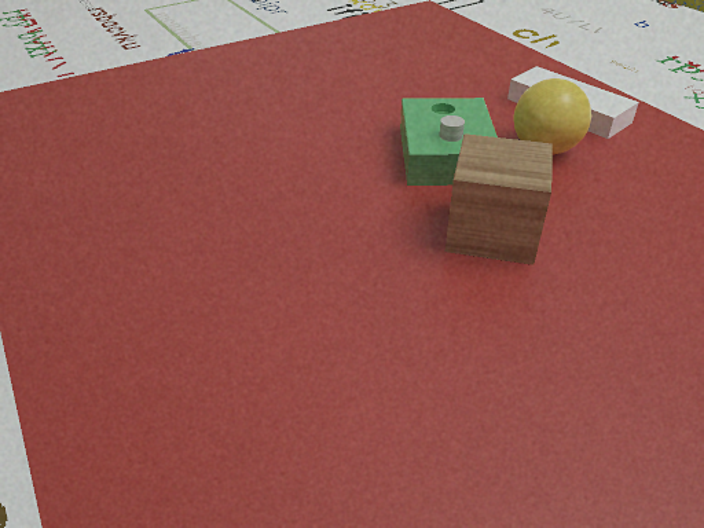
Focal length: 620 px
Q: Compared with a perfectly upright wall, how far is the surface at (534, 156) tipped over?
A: About 90 deg
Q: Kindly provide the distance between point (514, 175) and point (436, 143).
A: About 69 millimetres
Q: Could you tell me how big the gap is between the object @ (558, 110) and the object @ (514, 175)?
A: About 44 millimetres
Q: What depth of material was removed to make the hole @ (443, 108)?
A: About 5 millimetres
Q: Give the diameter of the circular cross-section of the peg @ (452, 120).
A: About 12 millimetres
